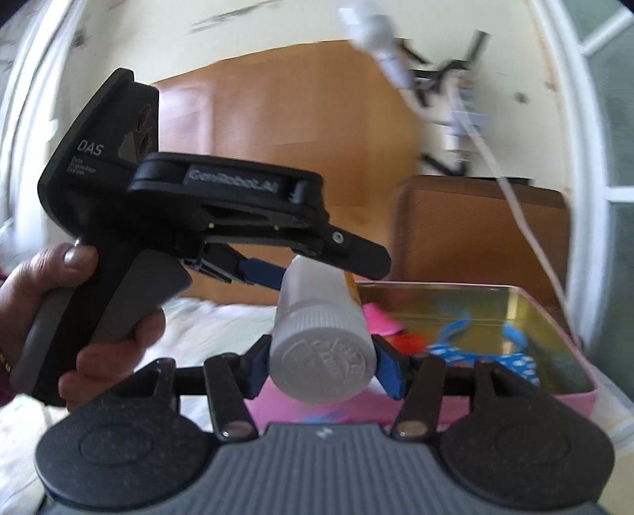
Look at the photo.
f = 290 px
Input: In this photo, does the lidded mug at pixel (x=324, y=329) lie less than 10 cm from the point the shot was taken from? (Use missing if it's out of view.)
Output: missing
Input: If I drew a straight line from point (x=183, y=195) to point (x=317, y=372), how long would it be (cm)? Reply in plain English.
Output: It comes to 8.8 cm.
Input: Give a pixel on the tin, and its distance along the optical axis in cm. (Use missing if it's out of view.)
Output: (x=551, y=340), 25.1 cm
